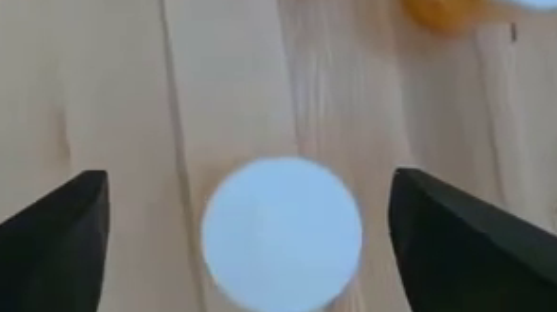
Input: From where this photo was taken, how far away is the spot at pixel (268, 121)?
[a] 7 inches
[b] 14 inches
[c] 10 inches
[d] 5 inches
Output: c
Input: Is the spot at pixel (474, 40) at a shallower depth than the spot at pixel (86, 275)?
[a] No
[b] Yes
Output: a
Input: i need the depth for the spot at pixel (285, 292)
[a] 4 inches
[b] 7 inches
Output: b
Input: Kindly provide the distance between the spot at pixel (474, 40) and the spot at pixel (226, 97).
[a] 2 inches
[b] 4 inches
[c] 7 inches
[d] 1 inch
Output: b
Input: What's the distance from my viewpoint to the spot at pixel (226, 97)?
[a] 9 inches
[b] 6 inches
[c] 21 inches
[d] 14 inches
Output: a
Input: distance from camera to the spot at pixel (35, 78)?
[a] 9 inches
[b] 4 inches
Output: a
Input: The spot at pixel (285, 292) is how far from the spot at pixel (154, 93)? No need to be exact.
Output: 4 inches
